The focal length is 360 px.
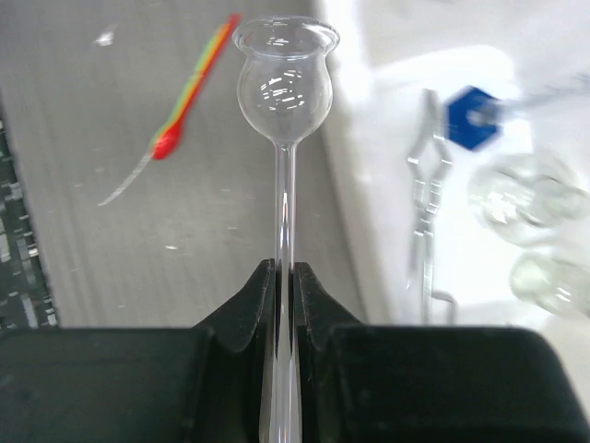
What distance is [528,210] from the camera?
0.281m

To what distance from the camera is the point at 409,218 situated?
13.35 inches

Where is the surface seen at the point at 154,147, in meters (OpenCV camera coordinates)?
(-0.121, -0.070, 0.321)

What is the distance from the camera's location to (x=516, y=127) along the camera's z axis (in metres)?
0.335

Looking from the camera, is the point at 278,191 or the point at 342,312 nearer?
the point at 342,312

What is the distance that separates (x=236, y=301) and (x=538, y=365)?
2.99 inches

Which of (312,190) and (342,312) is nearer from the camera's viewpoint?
(342,312)

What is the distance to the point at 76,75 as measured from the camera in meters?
0.312

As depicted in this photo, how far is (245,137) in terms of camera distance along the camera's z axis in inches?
12.83

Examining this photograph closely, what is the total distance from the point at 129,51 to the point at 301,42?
245 millimetres

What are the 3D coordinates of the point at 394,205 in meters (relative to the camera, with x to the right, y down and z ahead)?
(0.097, -0.019, 0.338)

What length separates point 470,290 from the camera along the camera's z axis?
34.8 centimetres

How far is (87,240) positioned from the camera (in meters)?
0.325

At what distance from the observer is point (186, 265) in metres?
0.332

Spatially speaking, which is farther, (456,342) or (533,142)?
(533,142)

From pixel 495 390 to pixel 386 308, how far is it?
0.332m

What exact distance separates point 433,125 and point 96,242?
325 mm

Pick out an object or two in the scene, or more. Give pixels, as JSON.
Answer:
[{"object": "thin-stemmed glass bulb", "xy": [284, 84]}]
